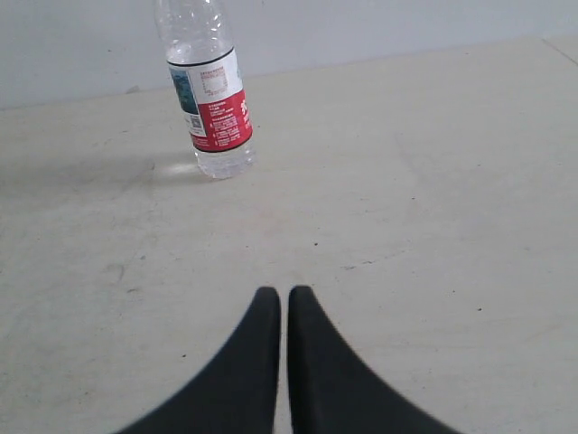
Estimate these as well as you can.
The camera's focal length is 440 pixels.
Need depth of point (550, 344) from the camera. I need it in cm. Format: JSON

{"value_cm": 27.1}

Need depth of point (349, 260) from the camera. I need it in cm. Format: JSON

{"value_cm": 34.5}

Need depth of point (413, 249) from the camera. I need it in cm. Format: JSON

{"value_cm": 34.6}

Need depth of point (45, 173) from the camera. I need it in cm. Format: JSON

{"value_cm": 51.1}

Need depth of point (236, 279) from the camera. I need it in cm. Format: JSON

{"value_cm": 34.4}

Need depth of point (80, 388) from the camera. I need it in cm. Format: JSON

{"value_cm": 28.7}

